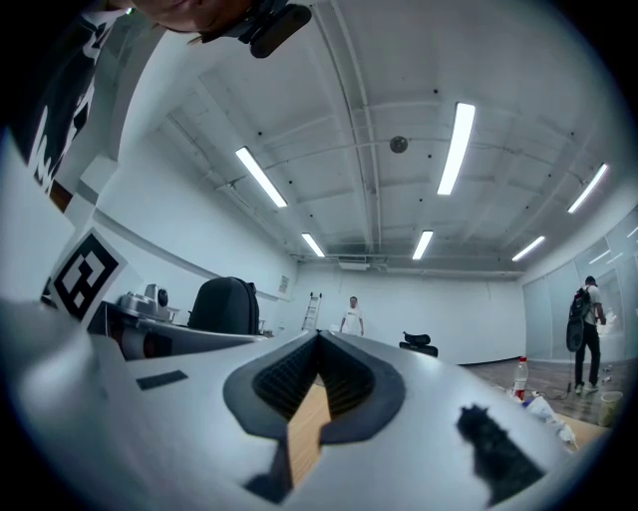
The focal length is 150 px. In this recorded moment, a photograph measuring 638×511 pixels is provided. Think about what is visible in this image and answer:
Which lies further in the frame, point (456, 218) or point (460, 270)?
point (460, 270)

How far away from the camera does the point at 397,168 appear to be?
7.416 feet

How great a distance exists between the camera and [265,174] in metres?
2.032

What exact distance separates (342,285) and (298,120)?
4568mm

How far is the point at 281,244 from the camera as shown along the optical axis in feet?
15.321

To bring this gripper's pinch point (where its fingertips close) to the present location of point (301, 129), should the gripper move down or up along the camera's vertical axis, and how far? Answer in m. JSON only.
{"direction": "up", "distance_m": 1.954}

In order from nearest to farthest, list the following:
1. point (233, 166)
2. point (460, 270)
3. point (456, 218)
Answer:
point (233, 166) < point (456, 218) < point (460, 270)

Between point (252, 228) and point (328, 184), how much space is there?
2308mm

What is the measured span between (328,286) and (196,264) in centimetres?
393.9

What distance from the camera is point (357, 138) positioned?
180.6cm

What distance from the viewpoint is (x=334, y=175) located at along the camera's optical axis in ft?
8.494

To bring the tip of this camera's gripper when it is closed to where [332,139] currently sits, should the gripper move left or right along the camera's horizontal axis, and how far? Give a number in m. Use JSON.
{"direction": "right", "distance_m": 0.175}

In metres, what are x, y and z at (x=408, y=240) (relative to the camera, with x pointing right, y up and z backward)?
(2.570, 0.441, -4.078)

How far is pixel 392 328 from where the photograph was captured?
3.916m

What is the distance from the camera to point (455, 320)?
10.804 feet

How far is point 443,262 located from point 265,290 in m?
5.416

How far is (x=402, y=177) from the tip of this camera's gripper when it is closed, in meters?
3.120

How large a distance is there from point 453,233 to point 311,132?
14.064ft

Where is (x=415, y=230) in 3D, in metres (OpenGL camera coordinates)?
(2.528, 0.671, -3.641)

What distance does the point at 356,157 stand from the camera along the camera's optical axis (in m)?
2.063

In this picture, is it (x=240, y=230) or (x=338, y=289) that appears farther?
(x=338, y=289)

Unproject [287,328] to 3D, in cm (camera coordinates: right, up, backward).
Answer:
(-123.3, -268.7, -505.4)

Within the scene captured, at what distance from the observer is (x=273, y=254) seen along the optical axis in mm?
4578

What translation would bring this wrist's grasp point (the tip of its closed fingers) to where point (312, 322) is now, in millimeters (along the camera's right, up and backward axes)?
(-301, -2262, -4734)

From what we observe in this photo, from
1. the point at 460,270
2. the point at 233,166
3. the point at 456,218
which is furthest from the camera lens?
the point at 460,270

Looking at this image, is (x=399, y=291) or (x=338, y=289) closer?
(x=399, y=291)

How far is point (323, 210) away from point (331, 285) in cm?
274.1
